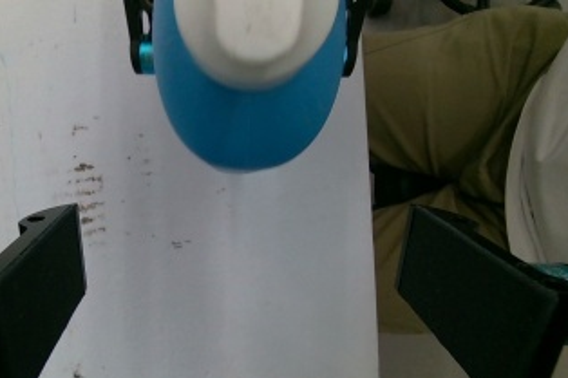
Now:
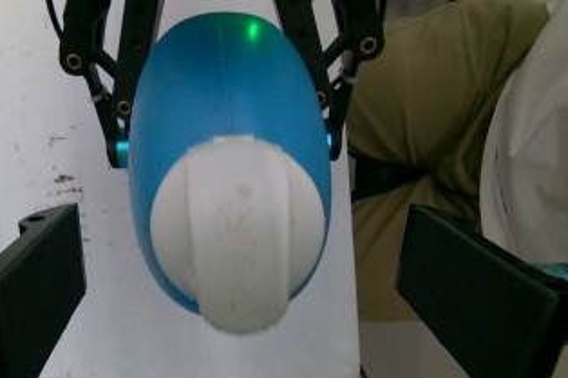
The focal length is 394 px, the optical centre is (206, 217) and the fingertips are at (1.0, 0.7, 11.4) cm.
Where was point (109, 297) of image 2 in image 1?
[123, 287]
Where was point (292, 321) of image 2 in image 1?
[308, 320]
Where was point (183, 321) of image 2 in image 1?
[197, 314]
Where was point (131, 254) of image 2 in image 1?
[147, 246]
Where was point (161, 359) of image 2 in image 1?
[173, 353]
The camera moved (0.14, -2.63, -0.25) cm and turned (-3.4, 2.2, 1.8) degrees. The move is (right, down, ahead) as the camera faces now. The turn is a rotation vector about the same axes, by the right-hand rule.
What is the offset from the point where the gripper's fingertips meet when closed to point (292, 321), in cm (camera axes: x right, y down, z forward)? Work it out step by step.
In image 1: (308, 320)
Lens distortion: small
Without the rotation = (308, 320) rotated by (3.4, -2.2, -1.8) degrees = (294, 292)
Disparity in y = 292 − 321 = -29 px
Pixels from centre = 292 − 217 = 75 px
Depth = (focal length × move down − pixels from centre × move ahead) ÷ disparity = (394 × (-2.63) − 75 × (-0.25)) ÷ (-29) = (-1036.22 − (-18.75)) ÷ (-29) = -1017.47 ÷ (-29) = 35.1 cm
Right of the camera = (x − centre x) × depth ÷ focal length = (292 − 206) × 35.1 ÷ 394 = 7.7 cm
Down from the camera = (y − centre y) × depth ÷ focal length = (321 − 217) × 35.1 ÷ 394 = 9.3 cm
Offset = (right, down, depth) − fingertips = (7.7, 9.3, 35.1) − (1.0, 0.7, 11.4) = (6.7, 8.6, 23.7) cm
Between the fingers? no
